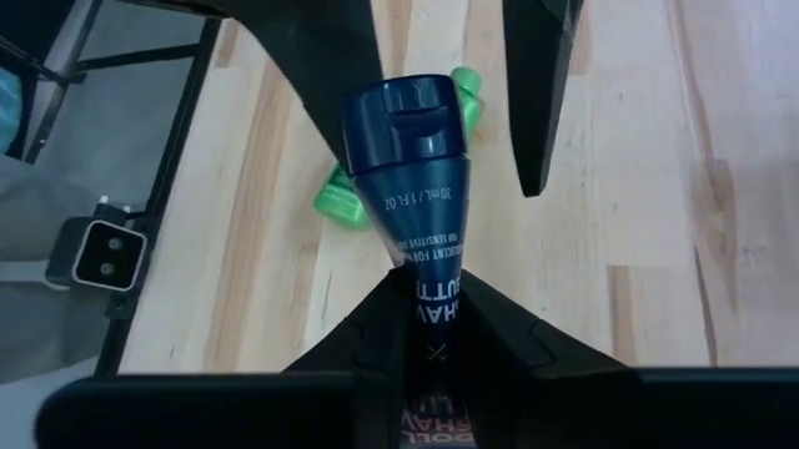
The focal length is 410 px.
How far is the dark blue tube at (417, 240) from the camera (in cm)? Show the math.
Actual span ≈ 6.0 cm
Endpoints: (395, 78), (435, 360)
Apparent span = √((435 - 395)² + (360 - 78)²) = 285 px
Depth = focal length · actual span / apparent span = 410 · 6.0 / 285 = 8.6 cm
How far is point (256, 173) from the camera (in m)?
0.311
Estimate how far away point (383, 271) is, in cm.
25.7
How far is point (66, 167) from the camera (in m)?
1.702
